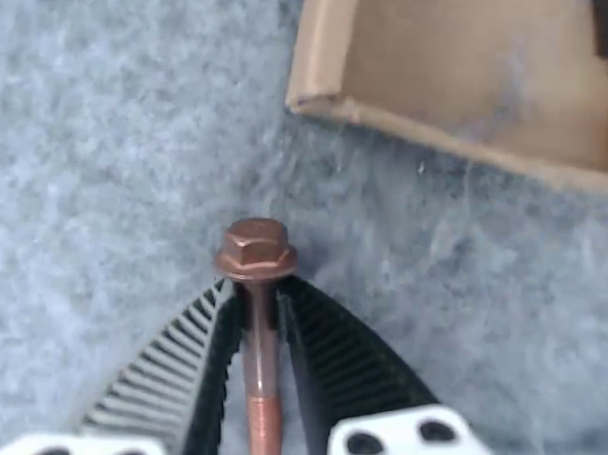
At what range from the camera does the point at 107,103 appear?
4.63 inches

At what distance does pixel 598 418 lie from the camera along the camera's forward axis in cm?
14.1

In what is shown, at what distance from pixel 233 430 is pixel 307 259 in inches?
2.17

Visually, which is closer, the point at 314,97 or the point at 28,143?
the point at 314,97

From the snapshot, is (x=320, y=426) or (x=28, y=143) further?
(x=28, y=143)

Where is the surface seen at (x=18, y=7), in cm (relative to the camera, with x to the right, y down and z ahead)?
(-7.0, -5.4, 11.3)

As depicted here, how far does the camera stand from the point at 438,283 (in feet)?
0.428

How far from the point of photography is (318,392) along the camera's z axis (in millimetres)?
87

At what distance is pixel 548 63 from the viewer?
0.404 feet

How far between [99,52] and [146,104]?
0.054 ft

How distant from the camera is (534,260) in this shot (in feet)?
0.431

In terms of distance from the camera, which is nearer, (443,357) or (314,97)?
(314,97)

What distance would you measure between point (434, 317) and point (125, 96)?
0.103m

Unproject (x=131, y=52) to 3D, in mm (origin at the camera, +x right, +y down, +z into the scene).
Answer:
(-43, -44, 116)

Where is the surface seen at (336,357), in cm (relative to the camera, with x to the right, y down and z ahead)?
(0.7, 2.6, 9.4)

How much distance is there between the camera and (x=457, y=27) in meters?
0.120

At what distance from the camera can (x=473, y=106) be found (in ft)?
0.402

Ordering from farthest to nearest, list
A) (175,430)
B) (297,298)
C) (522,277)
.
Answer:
(522,277) → (297,298) → (175,430)

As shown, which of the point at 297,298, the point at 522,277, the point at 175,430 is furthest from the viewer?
the point at 522,277

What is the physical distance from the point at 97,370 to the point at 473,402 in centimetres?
10.9

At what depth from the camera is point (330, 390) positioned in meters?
0.086

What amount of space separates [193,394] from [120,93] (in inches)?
3.05

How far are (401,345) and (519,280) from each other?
0.038 meters
